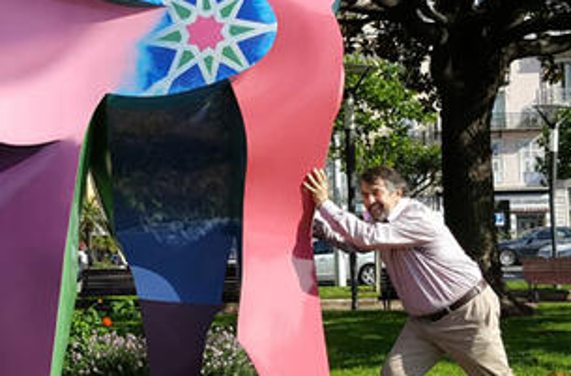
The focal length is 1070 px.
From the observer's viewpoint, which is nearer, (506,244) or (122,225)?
(122,225)

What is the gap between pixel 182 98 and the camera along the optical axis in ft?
20.0

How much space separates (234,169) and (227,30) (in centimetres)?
99

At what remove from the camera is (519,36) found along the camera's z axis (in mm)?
14798

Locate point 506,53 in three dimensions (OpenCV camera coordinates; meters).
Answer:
(3.09, -1.91, 15.27)

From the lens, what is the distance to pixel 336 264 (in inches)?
1086

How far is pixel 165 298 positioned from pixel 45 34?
1.87 m

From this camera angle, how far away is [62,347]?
6.13m

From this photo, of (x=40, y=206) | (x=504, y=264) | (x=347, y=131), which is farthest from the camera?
(x=504, y=264)

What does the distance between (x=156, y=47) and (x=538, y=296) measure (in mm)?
15876

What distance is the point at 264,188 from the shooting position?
246 inches

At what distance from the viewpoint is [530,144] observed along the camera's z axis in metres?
60.4

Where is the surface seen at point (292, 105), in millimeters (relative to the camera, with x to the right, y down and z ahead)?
(42, -478, 6197)

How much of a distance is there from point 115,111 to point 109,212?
89 cm

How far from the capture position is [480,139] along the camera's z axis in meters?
15.2

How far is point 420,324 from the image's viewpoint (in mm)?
6373

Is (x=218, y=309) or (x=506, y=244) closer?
(x=218, y=309)

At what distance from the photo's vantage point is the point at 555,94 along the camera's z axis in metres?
62.2

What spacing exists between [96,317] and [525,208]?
167 ft

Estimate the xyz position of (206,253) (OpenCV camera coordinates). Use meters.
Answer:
(-0.50, 0.41, 6.76)

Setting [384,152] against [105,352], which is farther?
[384,152]

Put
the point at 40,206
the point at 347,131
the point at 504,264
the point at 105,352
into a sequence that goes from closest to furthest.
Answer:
the point at 40,206 → the point at 105,352 → the point at 347,131 → the point at 504,264

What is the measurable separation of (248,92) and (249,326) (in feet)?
4.35
